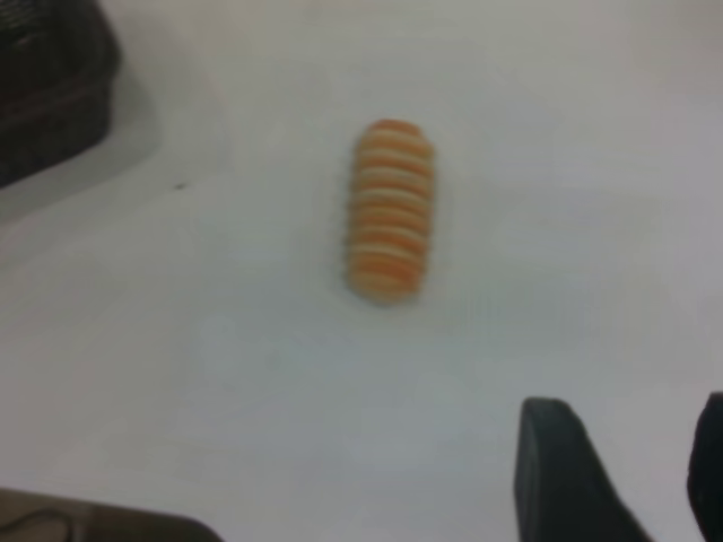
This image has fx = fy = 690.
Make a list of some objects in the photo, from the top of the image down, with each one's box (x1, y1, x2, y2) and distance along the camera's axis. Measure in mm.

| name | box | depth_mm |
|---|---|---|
| black plastic basket | [0, 0, 120, 186] | 579 |
| orange striped bread roll | [348, 120, 434, 304] | 471 |

